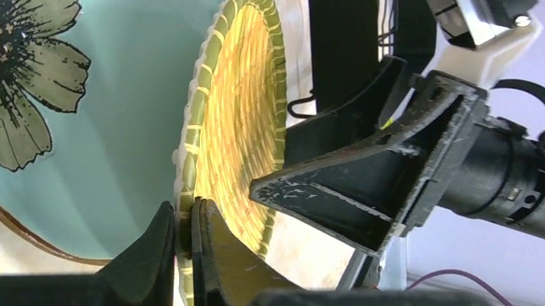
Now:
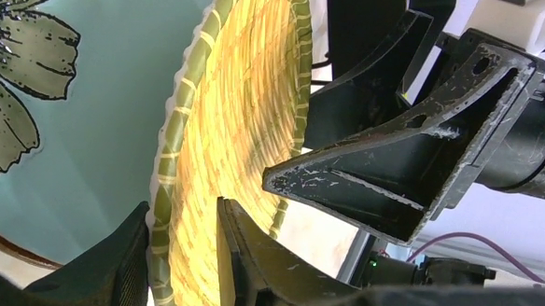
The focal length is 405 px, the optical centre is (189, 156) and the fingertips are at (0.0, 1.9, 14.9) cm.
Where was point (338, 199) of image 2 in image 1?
[316, 210]
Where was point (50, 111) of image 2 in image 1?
[62, 122]
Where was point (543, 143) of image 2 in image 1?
[499, 170]
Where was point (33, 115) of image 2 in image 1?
[47, 123]
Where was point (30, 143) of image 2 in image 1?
[44, 147]
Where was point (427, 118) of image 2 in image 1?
[392, 136]
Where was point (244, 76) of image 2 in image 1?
[234, 92]
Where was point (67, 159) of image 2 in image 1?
[71, 164]
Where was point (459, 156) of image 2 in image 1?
[419, 171]
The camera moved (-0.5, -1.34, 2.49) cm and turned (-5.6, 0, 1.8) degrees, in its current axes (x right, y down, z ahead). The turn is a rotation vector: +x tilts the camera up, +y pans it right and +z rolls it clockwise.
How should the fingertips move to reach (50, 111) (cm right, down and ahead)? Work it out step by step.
Match in image 1: (62, 122)
Lens distortion: small
Corrected for the turn = (62, 122) rotated by (5.6, 0, -1.8) degrees = (59, 86)
Disparity in y = 86 - 111 = -25 px
Pixels from centre = 86 - 156 = -70 px
Depth = (focal length × move down - pixels from centre × move ahead) / disparity = (405 × (-1.34) - (-70) × 2.49) / (-25) = (-542.7 - (-174.3)) / (-25) = -368.4 / (-25) = 14.7 cm
Right of the camera = (x - centre x) × depth / focal length = (50 - 189) × 14.7 / 405 = -5.0 cm
Down from the camera = (y - centre y) × depth / focal length = (111 - 156) × 14.7 / 405 = -1.6 cm
Offset = (right, down, depth) - fingertips = (-5.0, -1.6, 14.7) - (0.0, 1.9, 14.9) = (-5.0, -3.5, -0.2) cm
Between the fingers? no
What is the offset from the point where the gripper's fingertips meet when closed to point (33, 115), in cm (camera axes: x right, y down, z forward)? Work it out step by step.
Match in image 1: (47, 123)
Lens distortion: small
Corrected for the turn = (47, 123) rotated by (5.6, 0, -1.8) degrees = (44, 87)
Disparity in y = 87 - 115 = -28 px
Pixels from centre = 87 - 156 = -69 px
Depth = (focal length × move down - pixels from centre × move ahead) / disparity = (405 × (-1.34) - (-69) × 2.49) / (-28) = (-542.7 - (-171.81)) / (-28) = -370.89 / (-28) = 13.2 cm
Right of the camera = (x - centre x) × depth / focal length = (33 - 189) × 13.2 / 405 = -5.1 cm
Down from the camera = (y - centre y) × depth / focal length = (115 - 156) × 13.2 / 405 = -1.3 cm
Offset = (right, down, depth) - fingertips = (-5.1, -1.3, 13.2) - (0.0, 1.9, 14.9) = (-5.1, -3.2, -1.7) cm
Between the fingers? no
